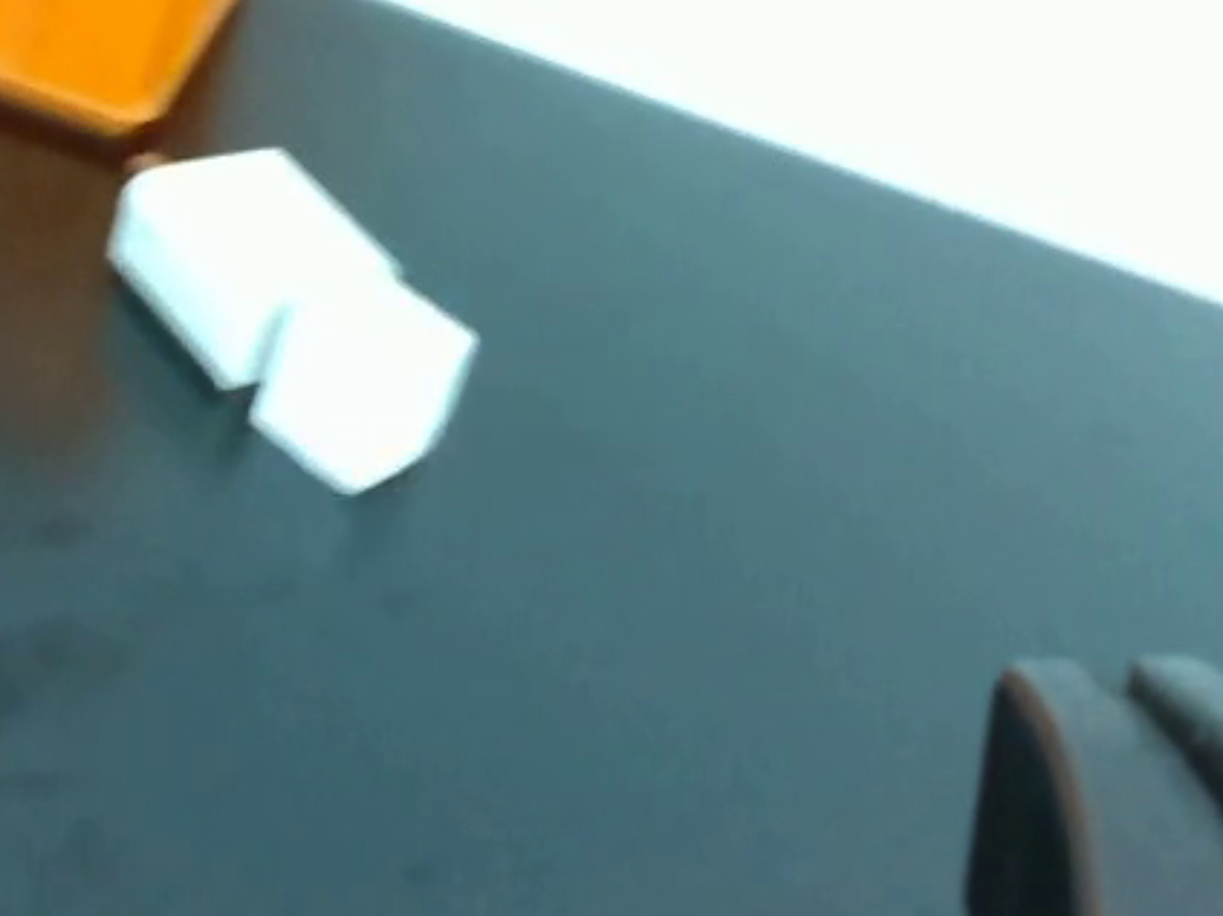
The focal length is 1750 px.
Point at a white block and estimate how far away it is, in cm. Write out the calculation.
Location: (368, 368)
Opposite edges: (304, 464), (417, 296)
Apparent size = sqrt((417 - 304)^2 + (464 - 296)^2) = 202 px
Physical size ≈ 4.7 cm
Depth = focal length * physical size / apparent size = 1750 * 4.7 / 202 = 40.7 cm
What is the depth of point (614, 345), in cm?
47.9
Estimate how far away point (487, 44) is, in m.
0.598
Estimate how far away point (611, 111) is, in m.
0.586
